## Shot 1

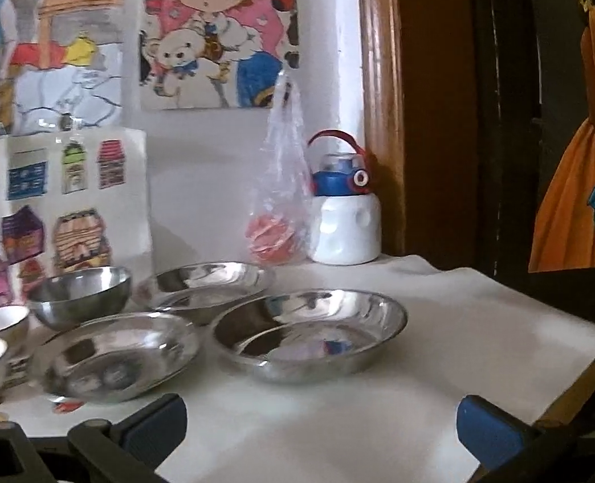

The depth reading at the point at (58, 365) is 33.0 cm.
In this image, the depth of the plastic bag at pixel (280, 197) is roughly 57.4 cm.
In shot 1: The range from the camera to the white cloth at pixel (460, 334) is 36.5 cm.
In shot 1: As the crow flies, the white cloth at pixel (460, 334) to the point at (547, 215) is 58.4 cm.
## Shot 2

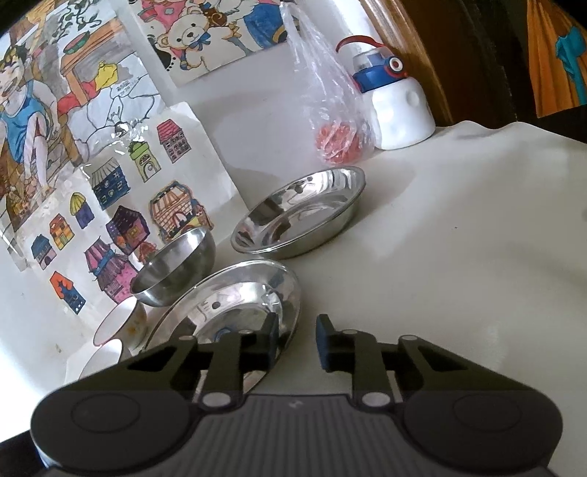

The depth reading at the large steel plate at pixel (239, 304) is 21.5 cm.
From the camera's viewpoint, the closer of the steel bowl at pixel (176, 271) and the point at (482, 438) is the point at (482, 438).
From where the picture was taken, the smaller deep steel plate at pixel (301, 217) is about 31.6 cm away.
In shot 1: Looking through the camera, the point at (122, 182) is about 54.0 cm away.
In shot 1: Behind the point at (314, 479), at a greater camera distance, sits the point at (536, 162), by 54.8 cm.
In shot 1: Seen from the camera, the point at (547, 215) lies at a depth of 78.6 cm.
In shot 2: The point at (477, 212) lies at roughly 18.5 cm from the camera.
